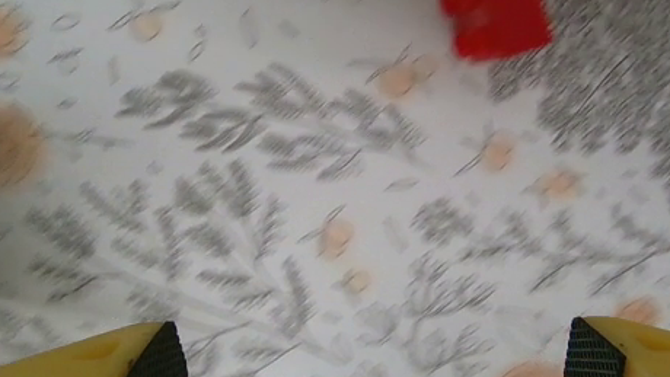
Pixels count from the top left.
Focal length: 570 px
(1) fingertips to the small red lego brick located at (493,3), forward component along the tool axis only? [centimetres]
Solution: 11.2 cm
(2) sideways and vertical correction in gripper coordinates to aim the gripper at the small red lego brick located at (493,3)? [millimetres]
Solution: Right by 39 mm, up by 32 mm
